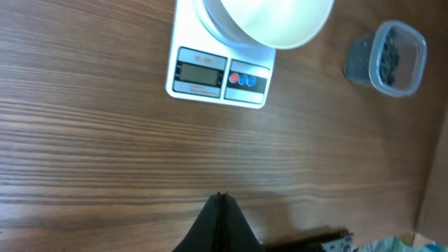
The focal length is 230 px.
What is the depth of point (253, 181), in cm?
38.6
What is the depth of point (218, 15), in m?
0.227
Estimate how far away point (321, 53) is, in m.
0.411
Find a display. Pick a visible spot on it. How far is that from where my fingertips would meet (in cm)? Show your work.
Where the fingertips would meet: pixel (222, 206), depth ~ 9.5 cm
Display: pixel (197, 74), depth ~ 28.8 cm
Ahead = object depth - fingertip depth = 28.8 - 9.5 = 19.3 cm
Right of the fingertips ~ -3.4 cm
Down from the fingertips ~ -9.9 cm
Total distance = sqrt(ahead**2 + right**2 + down**2) = sqrt(19.3**2 + (-3.4)**2 + (-9.9)**2) = 22.0 cm
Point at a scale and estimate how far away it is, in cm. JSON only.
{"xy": [220, 66], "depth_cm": 29.8}
